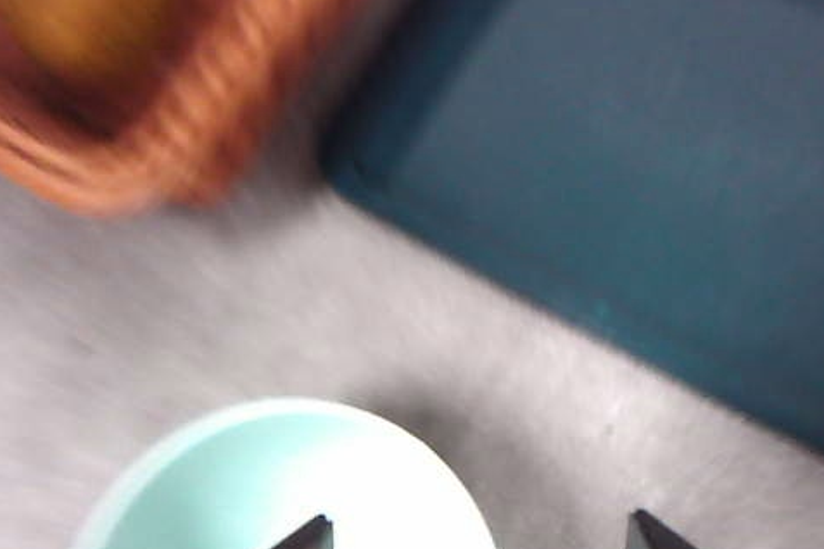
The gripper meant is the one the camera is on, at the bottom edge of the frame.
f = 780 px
After a 30 cm push forward along its pointing axis, is the end effector still shy of the wicker basket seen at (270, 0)? Return JSON.
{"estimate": false}
Starting from the current fingertip position, how should the arm move in the gripper frame to reach the dark tray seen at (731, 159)? (in cm) Return JSON. Positive means right and up and forward.
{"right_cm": 8.8, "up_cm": 3.6, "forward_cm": 17.5}
The gripper should point straight at the wicker basket. How far must it move in each in-plane direction? (in cm) Return JSON. Positive means right and up.
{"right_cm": -6.6, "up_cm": 8.6}
